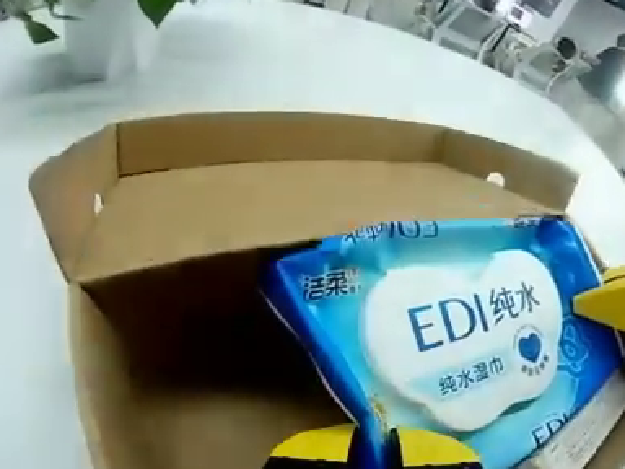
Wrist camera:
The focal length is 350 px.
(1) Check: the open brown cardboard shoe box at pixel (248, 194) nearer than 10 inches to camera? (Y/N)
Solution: Y.
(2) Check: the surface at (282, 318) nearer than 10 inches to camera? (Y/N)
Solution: Y.
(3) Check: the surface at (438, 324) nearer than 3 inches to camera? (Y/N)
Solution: N.
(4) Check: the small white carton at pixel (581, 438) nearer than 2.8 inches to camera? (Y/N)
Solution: N.
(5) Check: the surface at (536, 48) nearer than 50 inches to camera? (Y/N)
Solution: N.
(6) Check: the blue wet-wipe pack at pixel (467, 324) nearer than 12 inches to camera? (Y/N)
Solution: Y.
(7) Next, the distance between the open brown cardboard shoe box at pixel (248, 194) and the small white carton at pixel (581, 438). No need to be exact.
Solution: About 9 inches apart.
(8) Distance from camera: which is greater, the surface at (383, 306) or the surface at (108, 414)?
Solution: The surface at (383, 306) is more distant.
